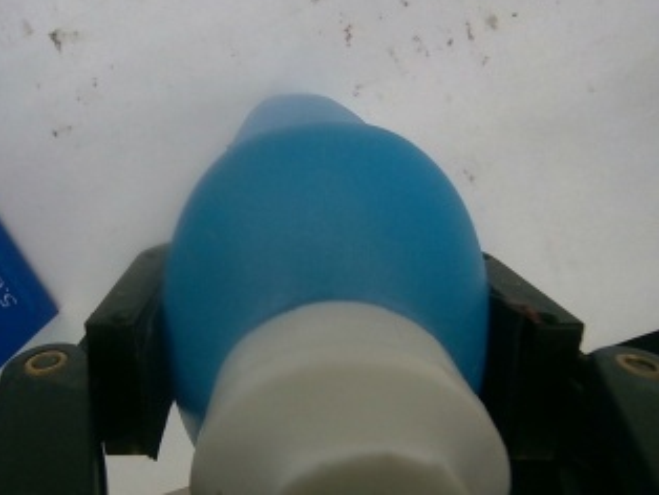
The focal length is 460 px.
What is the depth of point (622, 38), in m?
0.19
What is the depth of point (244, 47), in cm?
19.6
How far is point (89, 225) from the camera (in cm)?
22.4
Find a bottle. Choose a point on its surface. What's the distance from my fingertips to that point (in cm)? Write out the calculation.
Where the fingertips would meet: pixel (305, 274), depth ≈ 11.4 cm
Bottle: pixel (326, 290), depth ≈ 7.0 cm
Forward = object depth - fingertip depth = 7.0 - 11.4 = -4.4 cm
Right of the fingertips ≈ 0.0 cm
Down from the fingertips ≈ 0.0 cm
Straight-line distance = √(forward² + right² + down²) = √((-4.4)² + 0.0² + 0.0²) = 4.4 cm
